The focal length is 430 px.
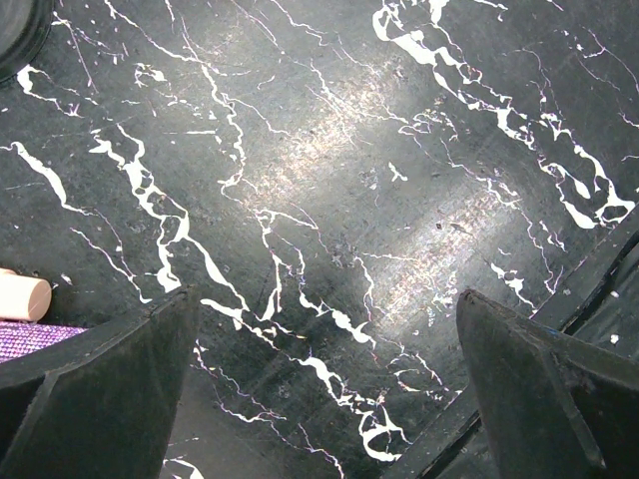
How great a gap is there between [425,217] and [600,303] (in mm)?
137

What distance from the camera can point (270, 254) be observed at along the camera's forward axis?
277mm

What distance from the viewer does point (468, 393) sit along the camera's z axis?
28.0cm

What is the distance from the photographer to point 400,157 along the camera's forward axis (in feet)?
0.92

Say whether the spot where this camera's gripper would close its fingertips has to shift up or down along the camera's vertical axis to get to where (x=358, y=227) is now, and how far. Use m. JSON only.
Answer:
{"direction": "up", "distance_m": 0.027}

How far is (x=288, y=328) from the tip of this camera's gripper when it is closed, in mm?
135

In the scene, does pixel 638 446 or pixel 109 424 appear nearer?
pixel 638 446

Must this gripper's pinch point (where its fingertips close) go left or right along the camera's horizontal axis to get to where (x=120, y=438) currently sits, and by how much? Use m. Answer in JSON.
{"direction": "left", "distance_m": 0.047}

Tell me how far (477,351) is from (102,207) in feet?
0.79

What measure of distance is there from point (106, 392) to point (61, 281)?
217mm

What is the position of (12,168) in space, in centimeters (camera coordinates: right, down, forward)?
(-19.1, -4.4, 27.3)

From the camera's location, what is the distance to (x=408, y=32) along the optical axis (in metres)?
0.28

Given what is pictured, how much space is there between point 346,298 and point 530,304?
0.405ft

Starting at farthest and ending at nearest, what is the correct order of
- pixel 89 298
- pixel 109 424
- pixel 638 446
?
pixel 89 298 → pixel 109 424 → pixel 638 446

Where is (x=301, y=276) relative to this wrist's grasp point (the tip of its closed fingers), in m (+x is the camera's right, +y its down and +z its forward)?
(-0.014, 0.005, 0.128)

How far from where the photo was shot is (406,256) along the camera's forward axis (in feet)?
0.92

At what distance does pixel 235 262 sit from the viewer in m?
0.28

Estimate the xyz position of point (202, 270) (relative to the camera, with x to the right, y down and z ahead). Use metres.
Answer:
(-0.074, 0.020, 0.275)

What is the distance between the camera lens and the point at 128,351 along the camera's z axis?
0.325 ft

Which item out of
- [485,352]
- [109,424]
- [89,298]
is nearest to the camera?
[109,424]

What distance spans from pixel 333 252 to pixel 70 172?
173 mm

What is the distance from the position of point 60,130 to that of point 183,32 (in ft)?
0.32

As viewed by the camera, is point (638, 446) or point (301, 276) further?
point (301, 276)

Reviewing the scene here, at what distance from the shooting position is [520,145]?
283mm

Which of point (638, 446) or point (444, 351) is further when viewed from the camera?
point (444, 351)

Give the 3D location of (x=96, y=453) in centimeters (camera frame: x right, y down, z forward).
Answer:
(-4.4, 4.3, 8.6)

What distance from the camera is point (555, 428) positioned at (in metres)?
0.08
